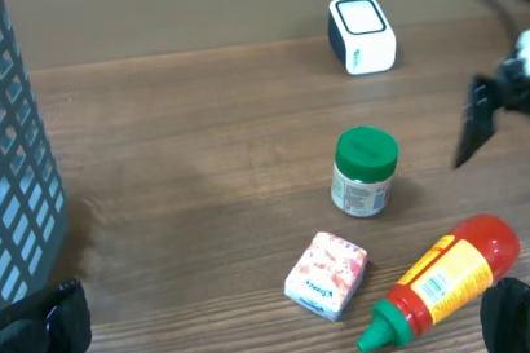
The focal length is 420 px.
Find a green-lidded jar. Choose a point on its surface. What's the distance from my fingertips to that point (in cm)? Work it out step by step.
Where the fingertips would meet: at (288, 299), depth ≈ 9.5 cm
Green-lidded jar: at (366, 154), depth ≈ 43.9 cm
Ahead = object depth - fingertip depth = 43.9 - 9.5 = 34.4 cm
Right of the fingertips ≈ 7.8 cm
Down from the fingertips ≈ -3.1 cm
Distance = sqrt(ahead^2 + right^2 + down^2) = sqrt(34.4^2 + 7.8^2 + (-3.1)^2) = 35.4 cm
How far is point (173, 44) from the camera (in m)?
0.758
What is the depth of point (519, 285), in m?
0.088
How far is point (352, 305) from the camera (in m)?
0.401
